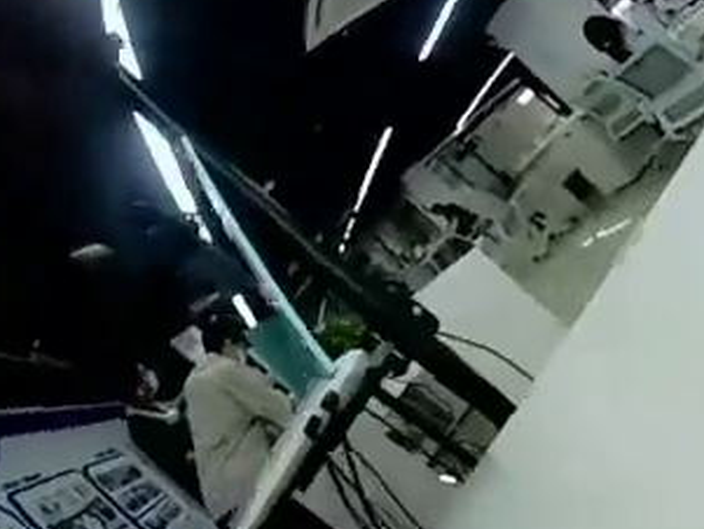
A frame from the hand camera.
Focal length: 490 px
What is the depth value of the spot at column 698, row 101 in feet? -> 6.7 ft.
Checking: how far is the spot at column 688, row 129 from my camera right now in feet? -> 7.2 ft.
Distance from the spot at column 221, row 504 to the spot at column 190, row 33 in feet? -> 8.0 ft.
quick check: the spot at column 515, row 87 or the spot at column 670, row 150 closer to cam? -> The spot at column 670, row 150.
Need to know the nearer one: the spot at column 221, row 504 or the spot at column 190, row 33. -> The spot at column 221, row 504.
